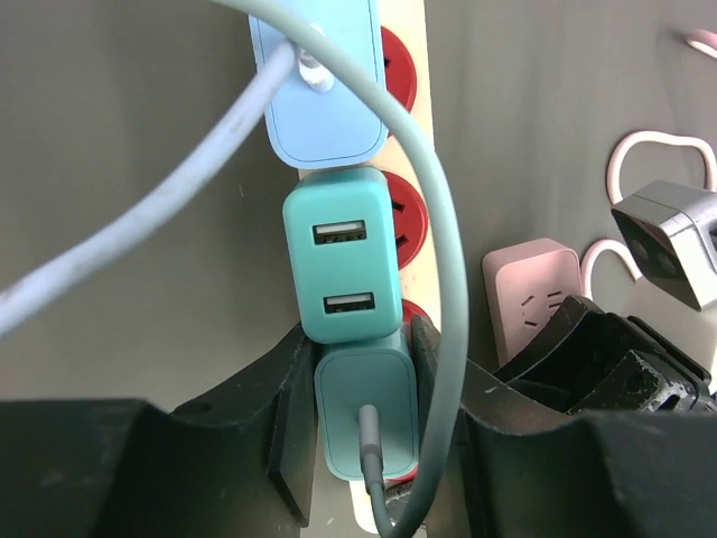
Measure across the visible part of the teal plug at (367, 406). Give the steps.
Physical span ≈ 2.7 cm
Opposite edges: (318, 413), (416, 401)
Span in the image = sqrt((416 - 318)^2 + (413 - 401)^2) = 99 px
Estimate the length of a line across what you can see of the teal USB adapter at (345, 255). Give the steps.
Physical span ≈ 2.5 cm
Opposite edges: (291, 262), (394, 249)
Span in the image = sqrt((394 - 291)^2 + (262 - 249)^2) = 104 px
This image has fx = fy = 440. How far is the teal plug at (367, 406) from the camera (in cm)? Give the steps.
Distance = focal length * physical span / span in the image = 440 * 2.7 / 99 = 12.0 cm
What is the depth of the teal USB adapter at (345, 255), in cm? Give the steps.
Distance = focal length * physical span / span in the image = 440 * 2.5 / 104 = 10.6 cm
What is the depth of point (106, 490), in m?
0.035
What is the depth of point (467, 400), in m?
0.079
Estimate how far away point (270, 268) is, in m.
0.173
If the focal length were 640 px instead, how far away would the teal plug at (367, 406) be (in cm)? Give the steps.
Distance = focal length * physical span / span in the image = 640 * 2.7 / 99 = 17.5 cm
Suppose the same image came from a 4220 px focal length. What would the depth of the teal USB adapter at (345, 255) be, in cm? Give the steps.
Distance = focal length * physical span / span in the image = 4220 * 2.5 / 104 = 101.4 cm
